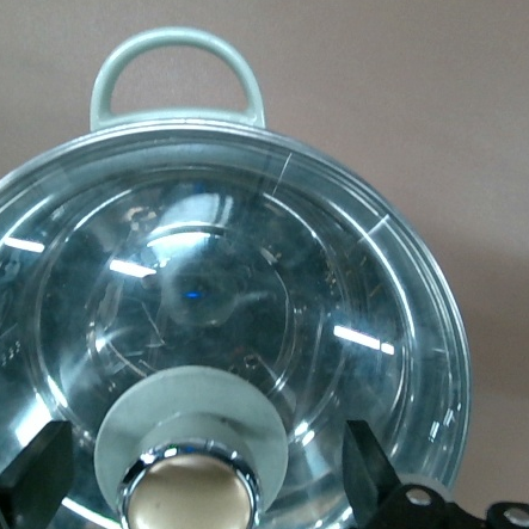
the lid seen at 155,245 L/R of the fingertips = left
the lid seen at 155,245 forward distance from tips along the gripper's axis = 2.3 cm
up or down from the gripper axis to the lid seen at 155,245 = up
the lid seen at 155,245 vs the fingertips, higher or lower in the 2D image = higher
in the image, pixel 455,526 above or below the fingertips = below
